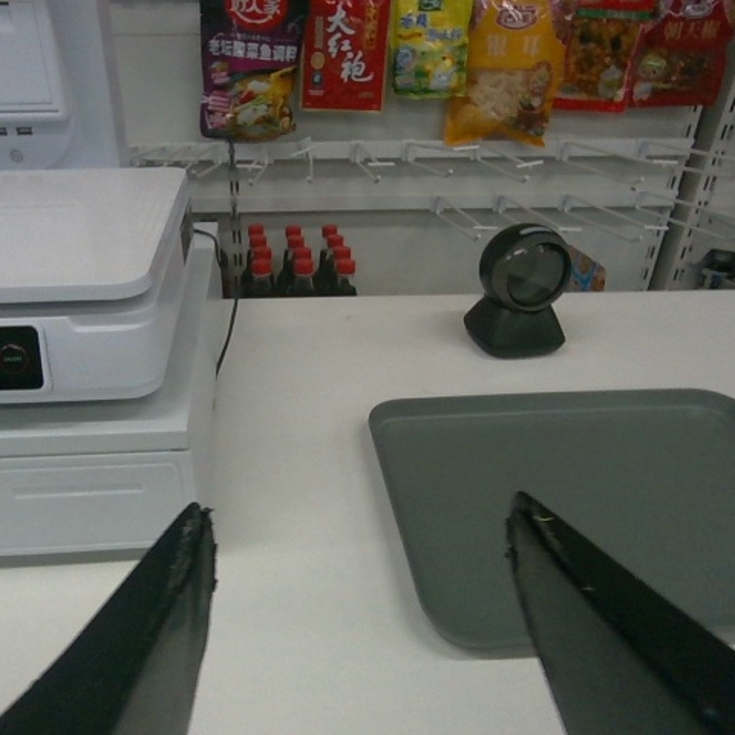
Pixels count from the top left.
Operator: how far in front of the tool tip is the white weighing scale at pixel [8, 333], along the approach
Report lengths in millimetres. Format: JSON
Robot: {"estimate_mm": 226}
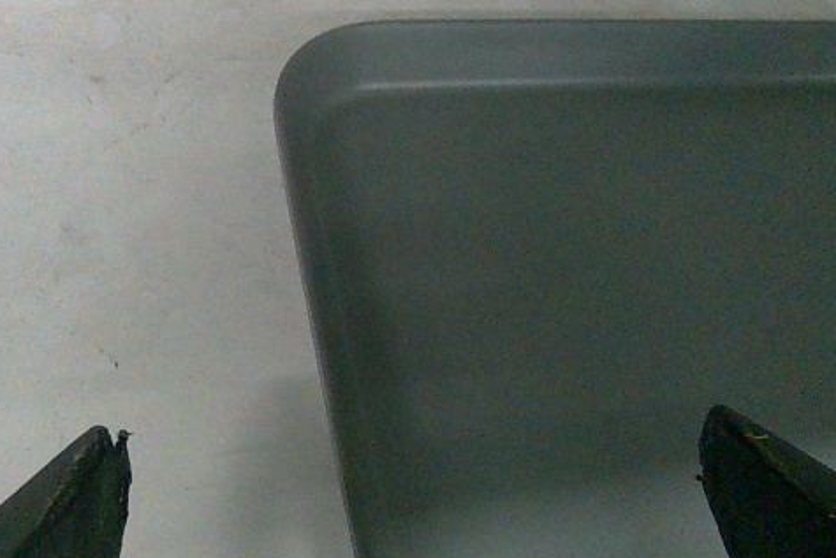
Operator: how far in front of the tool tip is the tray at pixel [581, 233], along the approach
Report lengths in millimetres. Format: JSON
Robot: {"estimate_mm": 80}
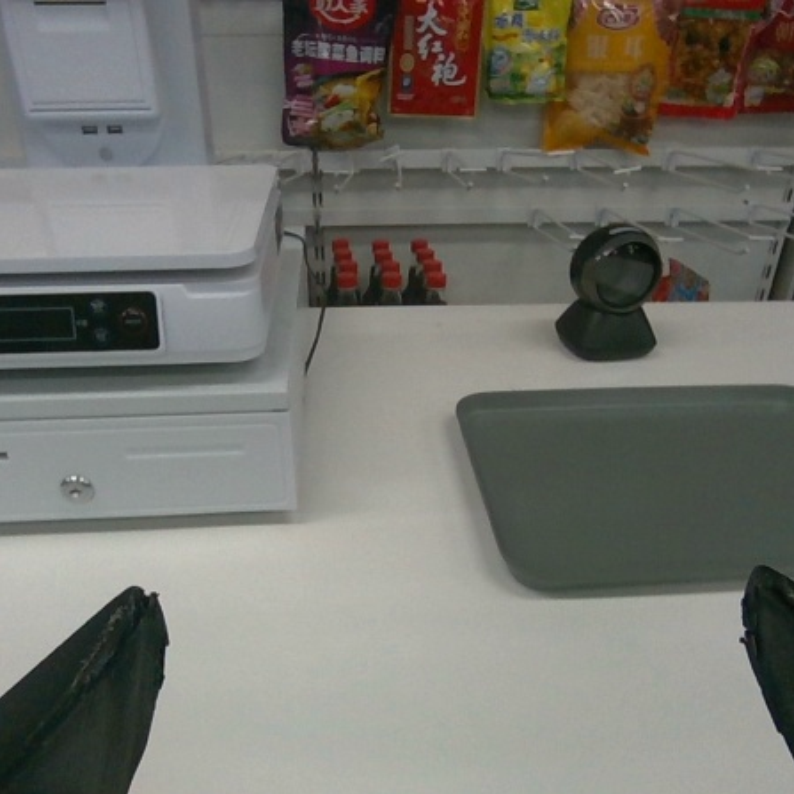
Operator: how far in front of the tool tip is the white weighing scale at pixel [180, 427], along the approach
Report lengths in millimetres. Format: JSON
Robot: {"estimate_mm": 336}
